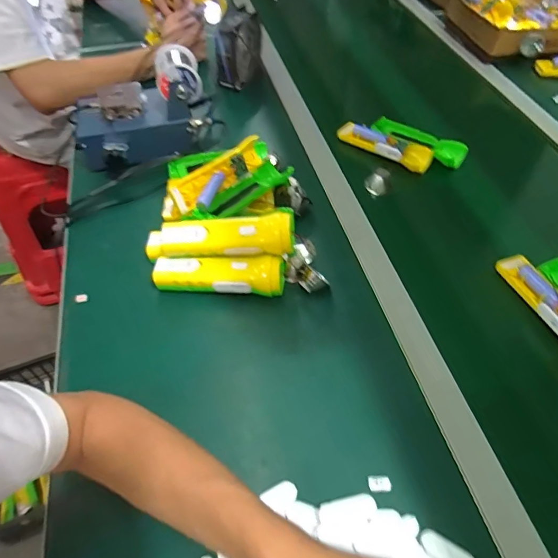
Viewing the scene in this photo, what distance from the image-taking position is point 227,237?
1.676ft

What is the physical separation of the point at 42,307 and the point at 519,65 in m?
1.575

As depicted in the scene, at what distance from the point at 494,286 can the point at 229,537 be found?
2.870ft

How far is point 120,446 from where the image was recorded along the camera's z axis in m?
0.338

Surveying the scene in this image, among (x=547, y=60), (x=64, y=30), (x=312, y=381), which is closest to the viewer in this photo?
(x=312, y=381)

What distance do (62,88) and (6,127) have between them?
0.276 metres

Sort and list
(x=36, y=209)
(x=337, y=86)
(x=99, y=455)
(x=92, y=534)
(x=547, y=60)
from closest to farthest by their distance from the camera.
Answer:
(x=99, y=455)
(x=92, y=534)
(x=547, y=60)
(x=36, y=209)
(x=337, y=86)

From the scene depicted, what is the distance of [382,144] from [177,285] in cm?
41.8

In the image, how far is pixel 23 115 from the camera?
94.1 cm

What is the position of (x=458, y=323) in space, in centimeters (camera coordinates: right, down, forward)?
(43.8, 11.0, 102.4)

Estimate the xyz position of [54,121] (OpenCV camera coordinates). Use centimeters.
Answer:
(-51.6, -36.1, 96.2)

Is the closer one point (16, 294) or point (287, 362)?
point (287, 362)

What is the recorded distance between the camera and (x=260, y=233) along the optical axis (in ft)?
1.656

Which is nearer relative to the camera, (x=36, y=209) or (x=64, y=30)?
(x=64, y=30)

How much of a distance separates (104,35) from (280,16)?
0.879 m

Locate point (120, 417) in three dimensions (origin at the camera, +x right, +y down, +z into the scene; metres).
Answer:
(-0.137, 0.120, 0.363)

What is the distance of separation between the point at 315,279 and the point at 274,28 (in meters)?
1.582

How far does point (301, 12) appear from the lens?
5.429ft

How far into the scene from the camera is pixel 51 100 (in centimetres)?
80.7

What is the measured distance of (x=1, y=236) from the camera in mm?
1635

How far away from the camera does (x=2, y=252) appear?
158.3 cm

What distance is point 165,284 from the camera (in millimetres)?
543

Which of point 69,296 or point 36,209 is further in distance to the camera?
point 36,209
